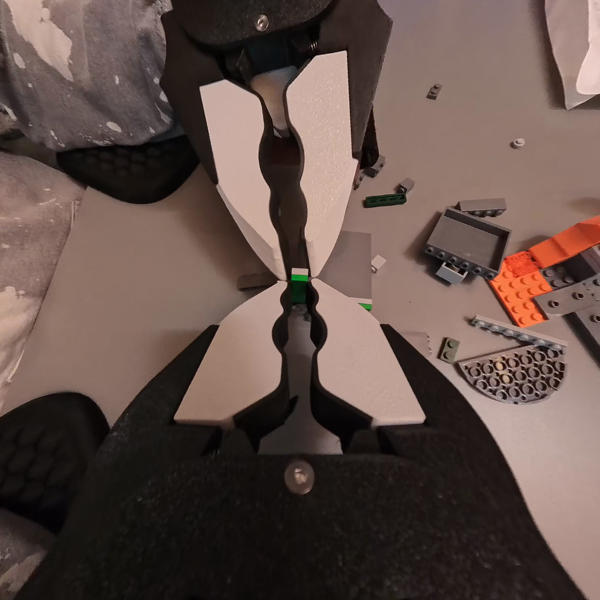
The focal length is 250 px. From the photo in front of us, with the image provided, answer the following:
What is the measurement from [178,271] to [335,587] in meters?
0.222

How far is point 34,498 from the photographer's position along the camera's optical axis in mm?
156

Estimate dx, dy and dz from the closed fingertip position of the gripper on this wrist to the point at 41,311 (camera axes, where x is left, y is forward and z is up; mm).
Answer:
(230, 80, -19)

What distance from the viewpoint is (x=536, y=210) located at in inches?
7.59

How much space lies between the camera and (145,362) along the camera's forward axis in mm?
195

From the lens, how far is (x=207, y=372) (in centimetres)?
7.6

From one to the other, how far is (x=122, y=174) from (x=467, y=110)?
12.88 inches

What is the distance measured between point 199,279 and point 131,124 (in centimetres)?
15.7

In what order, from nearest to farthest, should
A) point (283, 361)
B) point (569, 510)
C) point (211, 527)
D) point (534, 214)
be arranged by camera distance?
point (211, 527)
point (283, 361)
point (569, 510)
point (534, 214)

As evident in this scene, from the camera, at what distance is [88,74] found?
0.666 ft

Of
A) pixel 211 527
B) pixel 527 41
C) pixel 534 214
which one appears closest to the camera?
pixel 211 527

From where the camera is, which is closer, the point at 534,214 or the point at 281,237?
the point at 281,237

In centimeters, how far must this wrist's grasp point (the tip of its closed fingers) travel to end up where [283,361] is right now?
7.0

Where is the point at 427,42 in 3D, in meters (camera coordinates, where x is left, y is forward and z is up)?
(-0.136, 0.268, 0.274)

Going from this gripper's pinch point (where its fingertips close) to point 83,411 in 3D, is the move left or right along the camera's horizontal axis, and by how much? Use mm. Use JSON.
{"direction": "left", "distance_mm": 152}

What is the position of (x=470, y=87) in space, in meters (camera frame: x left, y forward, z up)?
(-0.163, 0.240, 0.202)

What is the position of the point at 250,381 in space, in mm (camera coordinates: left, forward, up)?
(14, 73, -24)

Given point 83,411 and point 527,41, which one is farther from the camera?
point 527,41

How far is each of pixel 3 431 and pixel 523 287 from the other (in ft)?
1.214

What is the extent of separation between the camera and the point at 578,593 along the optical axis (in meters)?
0.040

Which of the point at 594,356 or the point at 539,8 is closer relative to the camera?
the point at 594,356

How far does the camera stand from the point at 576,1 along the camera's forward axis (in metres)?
0.223

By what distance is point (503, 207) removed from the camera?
7.40 inches

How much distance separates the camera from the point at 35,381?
0.202m

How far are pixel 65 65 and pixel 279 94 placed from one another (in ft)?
0.694

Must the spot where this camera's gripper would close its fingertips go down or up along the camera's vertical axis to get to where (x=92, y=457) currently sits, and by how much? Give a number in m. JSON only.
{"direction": "down", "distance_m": 0.110}

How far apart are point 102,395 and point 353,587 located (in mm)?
223
